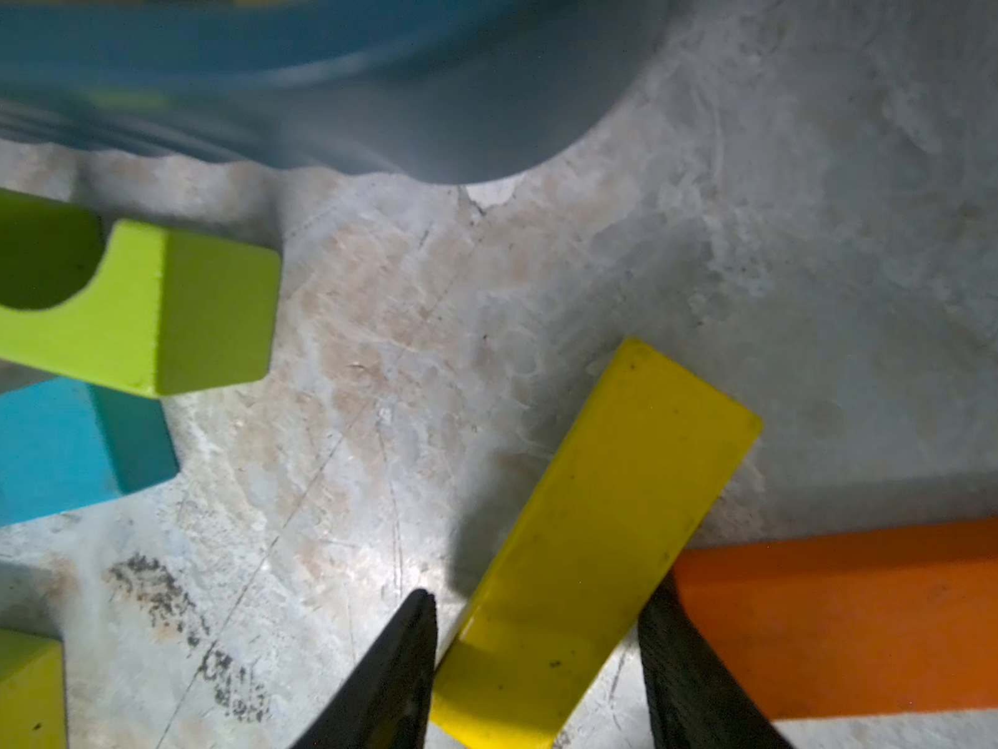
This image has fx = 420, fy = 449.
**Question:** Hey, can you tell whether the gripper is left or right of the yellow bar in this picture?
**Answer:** Left.

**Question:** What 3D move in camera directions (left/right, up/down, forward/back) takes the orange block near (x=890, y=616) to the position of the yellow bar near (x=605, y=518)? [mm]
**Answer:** Left 54 mm, up 16 mm and forward 5 mm.

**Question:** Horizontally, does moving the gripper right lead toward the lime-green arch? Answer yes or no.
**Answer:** No.

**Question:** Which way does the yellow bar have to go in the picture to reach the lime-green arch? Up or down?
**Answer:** Up.

